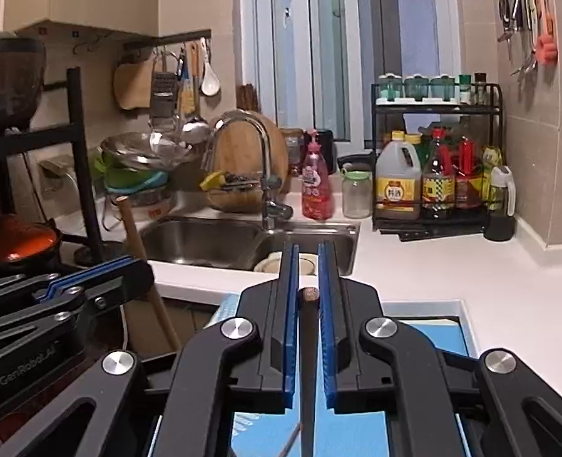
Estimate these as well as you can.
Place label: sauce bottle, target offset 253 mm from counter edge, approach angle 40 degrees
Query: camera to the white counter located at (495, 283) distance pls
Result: 72.4 centimetres.
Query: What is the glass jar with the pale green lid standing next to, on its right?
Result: It is standing next to the black rack that holds bottles.
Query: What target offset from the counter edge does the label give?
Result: The label gives a target offset of 253 mm.
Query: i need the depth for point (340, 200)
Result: 128.0 centimetres.
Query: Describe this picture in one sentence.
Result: A robot gripper holds a thin stick upright in a kitchen with a sink, a pale counter, hanging utensils and a black rack of bottles.
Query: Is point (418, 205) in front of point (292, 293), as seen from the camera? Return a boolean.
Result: False
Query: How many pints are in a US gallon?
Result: Eight pints
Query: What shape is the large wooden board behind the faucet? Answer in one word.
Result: Round
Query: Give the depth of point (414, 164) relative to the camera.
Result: 103.0 centimetres.
